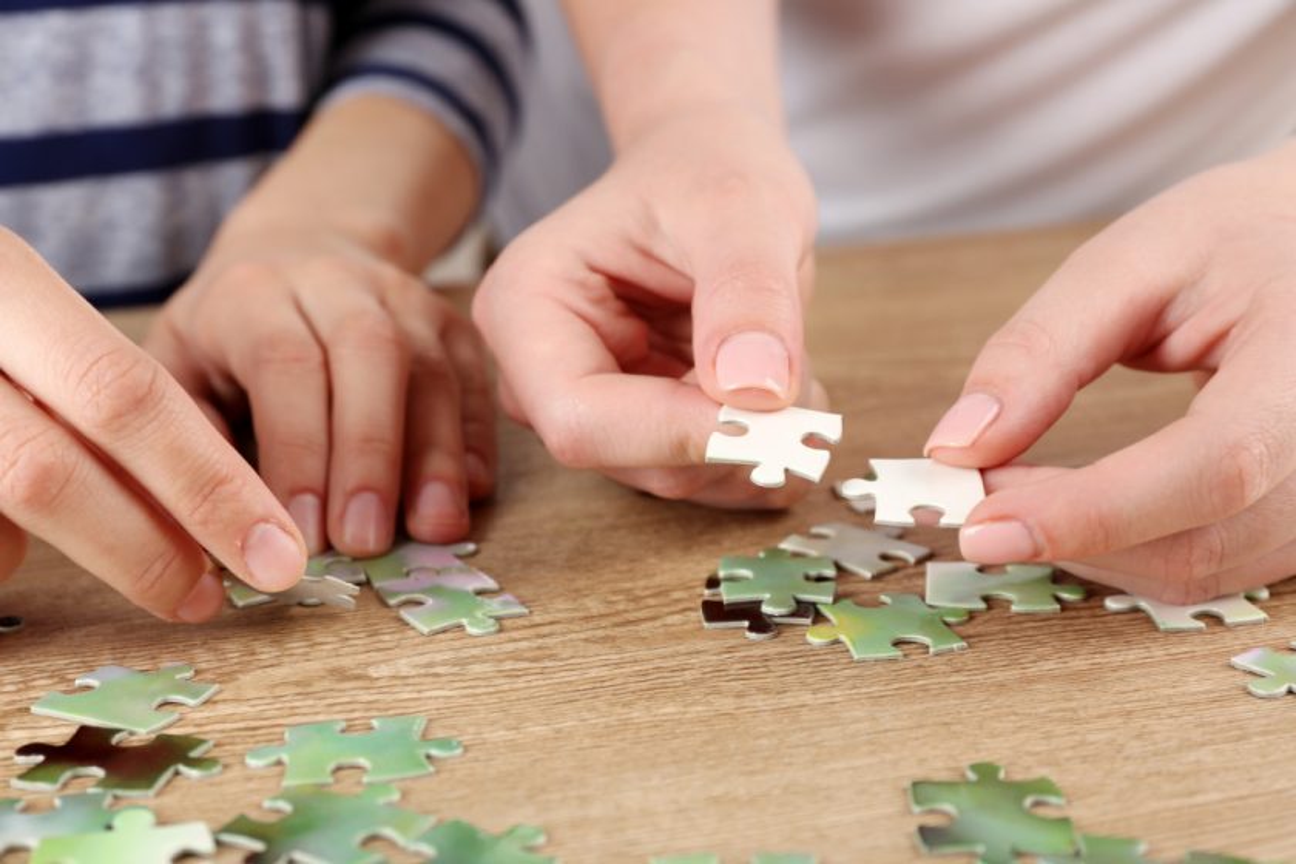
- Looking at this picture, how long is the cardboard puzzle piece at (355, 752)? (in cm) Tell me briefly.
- Looks like 2.8 cm.
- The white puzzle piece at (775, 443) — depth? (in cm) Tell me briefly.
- Roughly 32.5 cm.
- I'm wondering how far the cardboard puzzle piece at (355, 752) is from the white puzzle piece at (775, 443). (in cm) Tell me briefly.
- The distance is about 7.5 cm.
